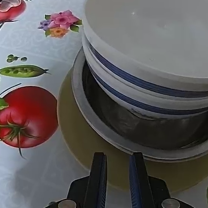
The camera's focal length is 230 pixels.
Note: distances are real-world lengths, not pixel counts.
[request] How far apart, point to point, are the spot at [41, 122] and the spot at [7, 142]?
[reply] Around 3.8 cm.
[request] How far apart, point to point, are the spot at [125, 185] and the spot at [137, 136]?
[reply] Around 3.7 cm.
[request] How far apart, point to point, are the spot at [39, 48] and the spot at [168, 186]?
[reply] Around 20.2 cm.
